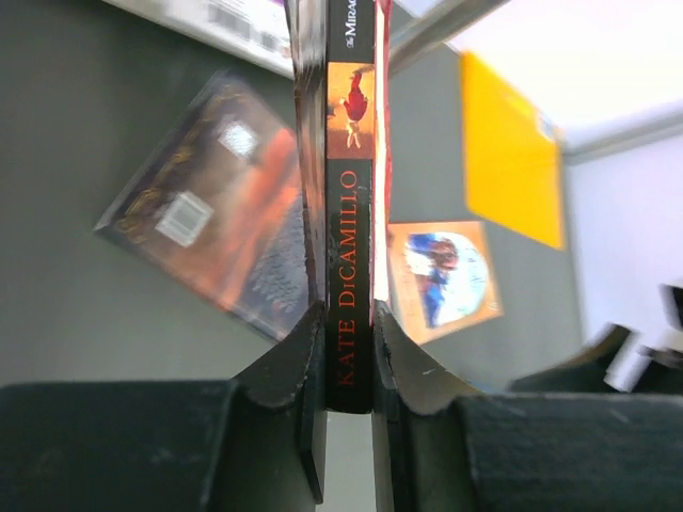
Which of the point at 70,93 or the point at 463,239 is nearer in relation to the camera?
the point at 70,93

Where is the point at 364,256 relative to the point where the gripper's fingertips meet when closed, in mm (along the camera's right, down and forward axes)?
(4, -19, -39)

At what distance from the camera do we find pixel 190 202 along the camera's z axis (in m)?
0.278

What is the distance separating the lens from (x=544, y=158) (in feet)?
2.507

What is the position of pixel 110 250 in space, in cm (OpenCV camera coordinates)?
(-14.7, -0.4, 25.7)

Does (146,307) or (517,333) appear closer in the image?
(146,307)

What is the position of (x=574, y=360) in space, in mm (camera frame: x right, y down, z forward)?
(199, 90, 361)

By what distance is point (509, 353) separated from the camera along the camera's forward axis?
0.577 metres

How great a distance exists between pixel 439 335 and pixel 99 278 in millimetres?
339

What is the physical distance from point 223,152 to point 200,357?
0.481 ft

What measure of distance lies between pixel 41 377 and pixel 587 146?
3.241 feet

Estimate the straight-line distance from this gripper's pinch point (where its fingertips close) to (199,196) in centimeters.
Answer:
17.8

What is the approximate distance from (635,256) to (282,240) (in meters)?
0.769

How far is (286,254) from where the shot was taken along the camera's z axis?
0.324m

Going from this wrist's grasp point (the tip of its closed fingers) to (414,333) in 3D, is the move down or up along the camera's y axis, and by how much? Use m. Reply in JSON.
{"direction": "down", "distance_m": 0.061}

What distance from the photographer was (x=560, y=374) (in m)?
0.352

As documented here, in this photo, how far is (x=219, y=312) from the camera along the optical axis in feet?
0.988

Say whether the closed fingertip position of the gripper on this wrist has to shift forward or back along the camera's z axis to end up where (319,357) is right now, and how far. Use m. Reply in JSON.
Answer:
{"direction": "back", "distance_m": 0.053}

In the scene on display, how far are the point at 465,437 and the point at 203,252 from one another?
27.0cm

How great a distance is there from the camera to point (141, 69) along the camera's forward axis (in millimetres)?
285

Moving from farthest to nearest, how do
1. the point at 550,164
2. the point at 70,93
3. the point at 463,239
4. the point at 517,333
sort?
the point at 550,164, the point at 517,333, the point at 463,239, the point at 70,93

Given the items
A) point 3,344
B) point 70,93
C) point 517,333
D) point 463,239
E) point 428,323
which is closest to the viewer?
point 3,344

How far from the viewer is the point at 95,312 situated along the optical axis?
9.80 inches

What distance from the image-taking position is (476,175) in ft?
1.935

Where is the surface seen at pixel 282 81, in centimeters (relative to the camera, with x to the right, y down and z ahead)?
(-5.5, -14.9, 35.4)

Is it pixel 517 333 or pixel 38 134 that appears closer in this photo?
pixel 38 134

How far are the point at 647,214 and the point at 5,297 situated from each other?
3.134 feet
